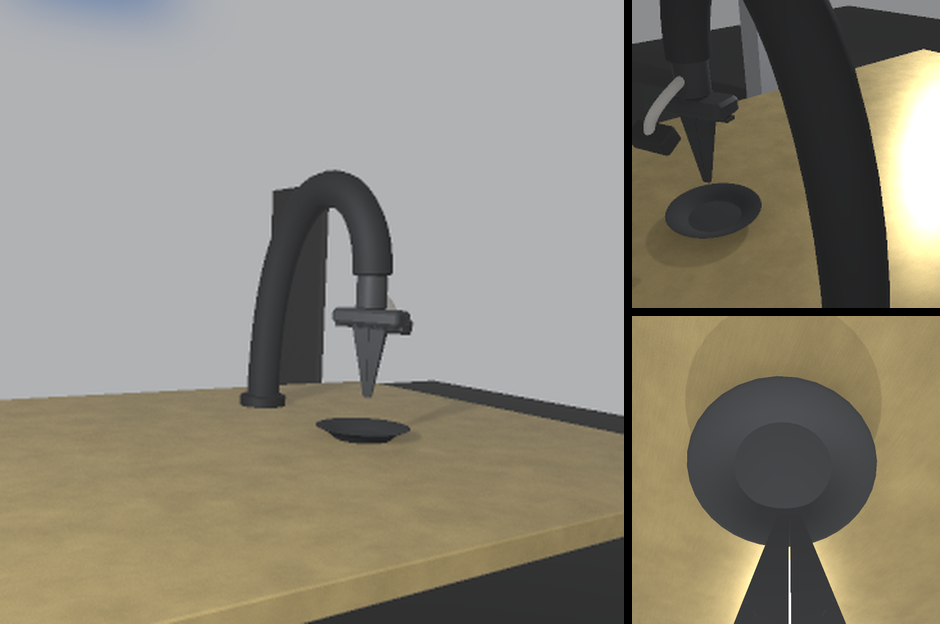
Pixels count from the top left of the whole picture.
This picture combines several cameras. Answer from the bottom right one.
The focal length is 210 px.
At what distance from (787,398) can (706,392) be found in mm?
63

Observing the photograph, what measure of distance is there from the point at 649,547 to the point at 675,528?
0.147 feet

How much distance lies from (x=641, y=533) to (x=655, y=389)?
15.1cm

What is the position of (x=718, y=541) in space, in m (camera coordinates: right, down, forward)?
(-0.071, 0.077, 0.222)

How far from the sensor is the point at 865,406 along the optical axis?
15.8 cm

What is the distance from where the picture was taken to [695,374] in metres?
0.151

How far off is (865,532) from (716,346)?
21.2 cm

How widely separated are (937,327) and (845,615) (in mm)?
327

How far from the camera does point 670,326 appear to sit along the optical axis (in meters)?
0.139

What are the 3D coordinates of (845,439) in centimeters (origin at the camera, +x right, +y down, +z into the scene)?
(4.6, -2.4, 15.8)

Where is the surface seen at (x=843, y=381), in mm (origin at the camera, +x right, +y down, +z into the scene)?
(43, -65, 151)

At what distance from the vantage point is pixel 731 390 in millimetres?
138

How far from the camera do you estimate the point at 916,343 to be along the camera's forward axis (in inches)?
5.47

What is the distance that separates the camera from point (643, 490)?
19.6cm

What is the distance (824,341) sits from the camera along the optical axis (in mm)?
140

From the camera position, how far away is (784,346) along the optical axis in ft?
0.467

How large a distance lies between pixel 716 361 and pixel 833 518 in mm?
158

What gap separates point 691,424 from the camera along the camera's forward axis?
0.168 meters
